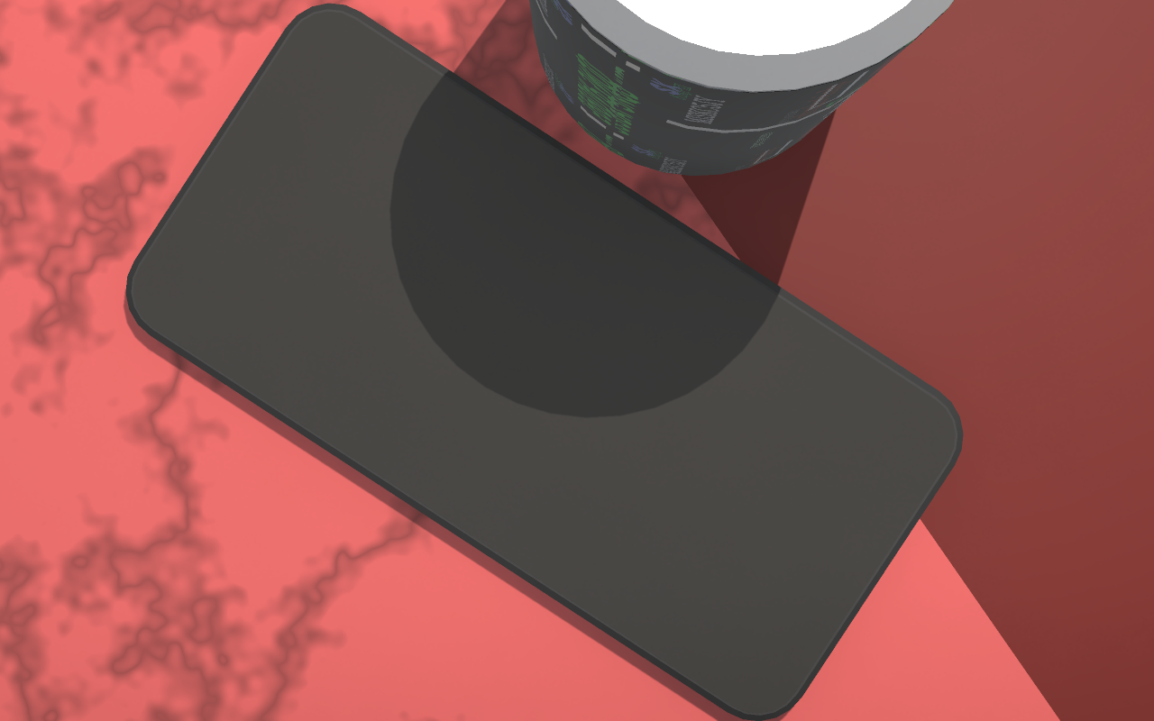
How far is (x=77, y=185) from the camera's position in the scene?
33.4 cm

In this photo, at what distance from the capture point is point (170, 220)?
0.326 metres

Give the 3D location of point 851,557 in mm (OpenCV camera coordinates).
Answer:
(55, 39, 327)

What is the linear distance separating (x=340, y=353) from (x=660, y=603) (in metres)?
0.081

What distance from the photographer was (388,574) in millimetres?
335

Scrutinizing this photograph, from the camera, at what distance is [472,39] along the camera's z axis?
33.3cm

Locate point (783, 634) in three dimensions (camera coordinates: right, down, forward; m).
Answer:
(0.041, 0.055, 0.327)

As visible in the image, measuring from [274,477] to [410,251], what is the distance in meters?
0.054

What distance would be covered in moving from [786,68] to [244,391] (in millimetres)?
153

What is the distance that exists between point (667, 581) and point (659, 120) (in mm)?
106

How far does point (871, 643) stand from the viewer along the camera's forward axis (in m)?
0.335

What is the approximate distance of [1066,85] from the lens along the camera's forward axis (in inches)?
13.15

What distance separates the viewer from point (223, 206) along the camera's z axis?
0.326 meters

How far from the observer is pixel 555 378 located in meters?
0.326

